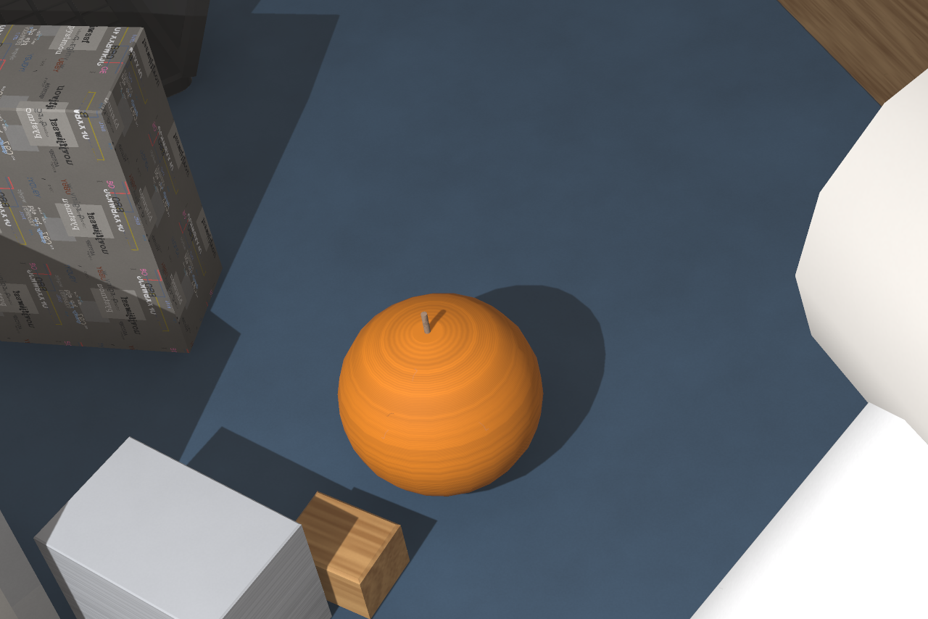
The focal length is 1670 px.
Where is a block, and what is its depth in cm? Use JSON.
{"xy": [353, 552], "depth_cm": 64.6}
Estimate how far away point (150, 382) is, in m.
0.757
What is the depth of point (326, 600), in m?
0.651
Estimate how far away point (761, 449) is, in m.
0.690
